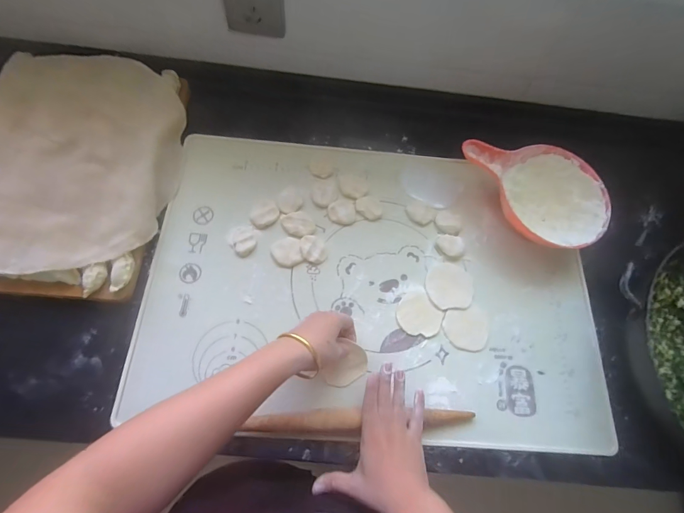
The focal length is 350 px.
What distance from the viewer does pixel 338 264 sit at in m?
0.527

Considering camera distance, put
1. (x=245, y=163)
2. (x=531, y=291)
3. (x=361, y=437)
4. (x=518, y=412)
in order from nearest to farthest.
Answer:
(x=361, y=437), (x=518, y=412), (x=531, y=291), (x=245, y=163)

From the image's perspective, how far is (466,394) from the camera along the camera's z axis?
47.0 cm

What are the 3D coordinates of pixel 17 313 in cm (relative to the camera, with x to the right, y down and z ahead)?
(-45.1, 7.9, 49.0)

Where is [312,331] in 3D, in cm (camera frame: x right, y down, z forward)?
(-3.2, 8.3, 39.1)

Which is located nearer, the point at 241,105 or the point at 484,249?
the point at 484,249

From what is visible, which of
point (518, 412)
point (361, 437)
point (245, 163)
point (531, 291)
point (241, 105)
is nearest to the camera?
point (361, 437)

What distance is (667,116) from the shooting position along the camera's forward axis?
55.9 cm

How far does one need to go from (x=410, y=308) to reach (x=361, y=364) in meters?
0.106

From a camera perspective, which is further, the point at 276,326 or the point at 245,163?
the point at 245,163

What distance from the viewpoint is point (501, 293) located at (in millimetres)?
523

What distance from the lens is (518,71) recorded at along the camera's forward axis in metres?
0.578

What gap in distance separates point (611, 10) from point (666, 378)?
508 millimetres

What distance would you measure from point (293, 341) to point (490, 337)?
0.293 meters

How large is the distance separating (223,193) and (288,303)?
20.6cm

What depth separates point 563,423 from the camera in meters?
0.462

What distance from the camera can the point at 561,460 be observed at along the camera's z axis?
1.477 ft

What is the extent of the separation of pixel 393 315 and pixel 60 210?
49.0cm

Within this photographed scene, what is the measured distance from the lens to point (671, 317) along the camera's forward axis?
0.509 metres

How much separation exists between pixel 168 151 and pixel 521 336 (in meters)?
0.596

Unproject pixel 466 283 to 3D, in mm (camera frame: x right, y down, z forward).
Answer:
(186, 41, 524)

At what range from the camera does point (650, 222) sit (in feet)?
1.936
